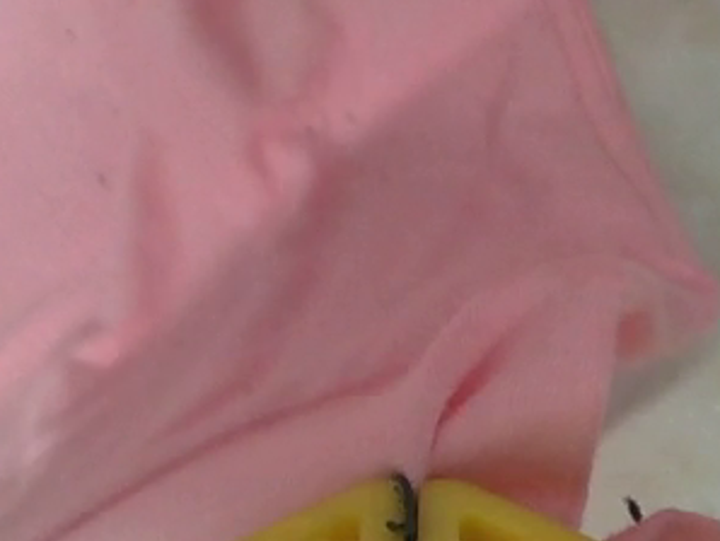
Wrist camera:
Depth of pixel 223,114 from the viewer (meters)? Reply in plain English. It's 0.247 m away.
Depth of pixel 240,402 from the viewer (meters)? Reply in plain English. It's 0.238 m away.
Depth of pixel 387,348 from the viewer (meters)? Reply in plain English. It's 0.227 m away.
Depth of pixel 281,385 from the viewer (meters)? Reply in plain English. It's 0.235 m away.
